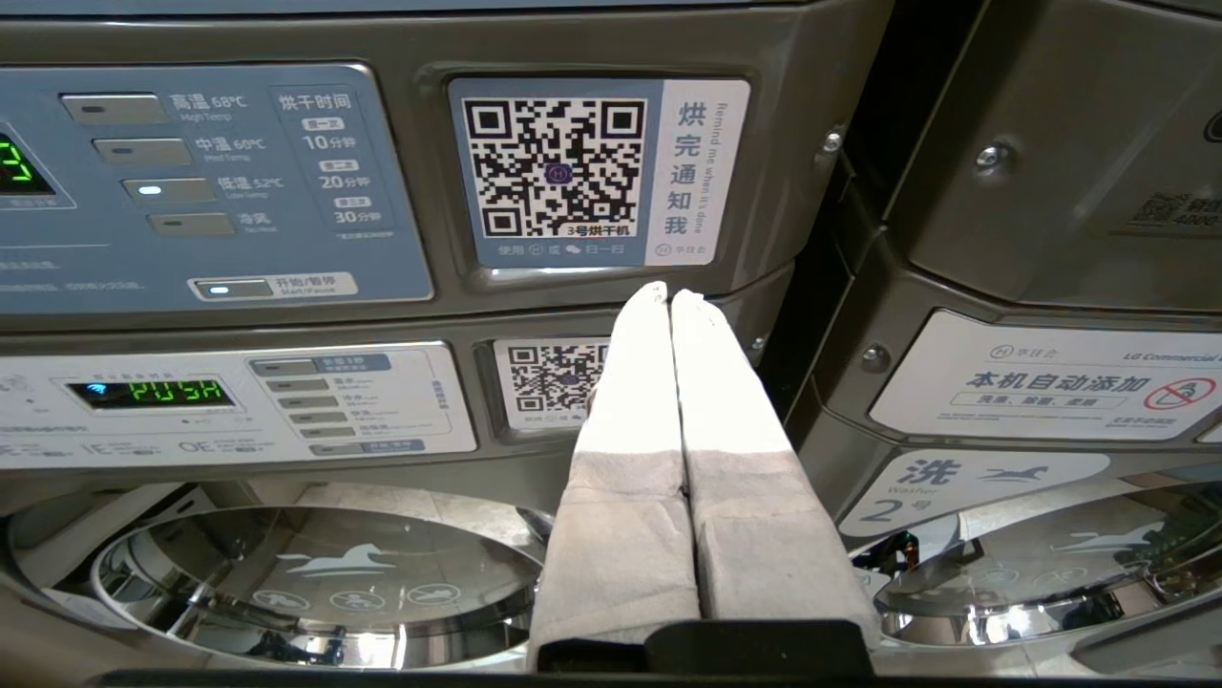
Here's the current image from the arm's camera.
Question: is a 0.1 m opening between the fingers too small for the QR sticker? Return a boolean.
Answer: False

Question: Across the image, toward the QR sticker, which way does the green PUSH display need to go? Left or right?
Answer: Right

